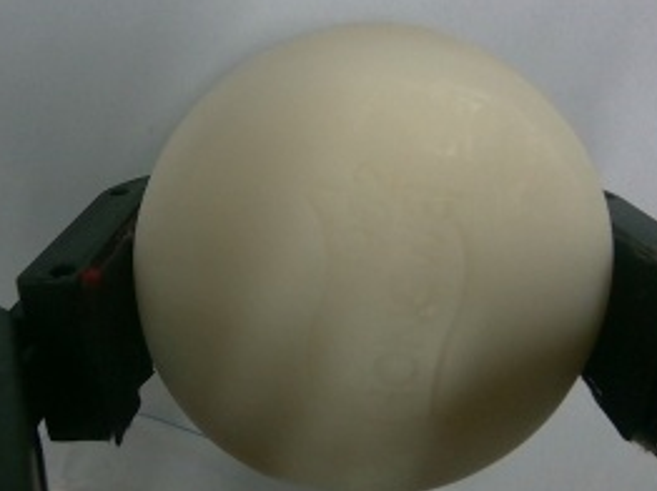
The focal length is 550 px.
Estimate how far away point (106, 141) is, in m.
0.10
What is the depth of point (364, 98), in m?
0.07
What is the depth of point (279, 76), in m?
0.07
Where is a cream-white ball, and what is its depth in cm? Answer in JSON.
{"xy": [374, 256], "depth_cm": 6.9}
